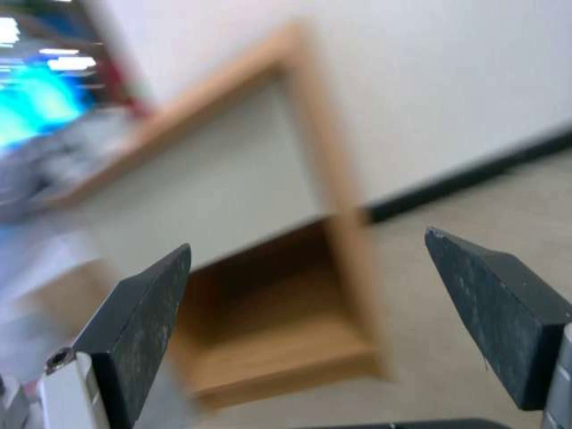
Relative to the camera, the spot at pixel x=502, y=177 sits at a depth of 0.728 metres.
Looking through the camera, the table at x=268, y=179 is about 0.402 metres away.
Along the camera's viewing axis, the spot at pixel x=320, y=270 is 0.699 metres out.
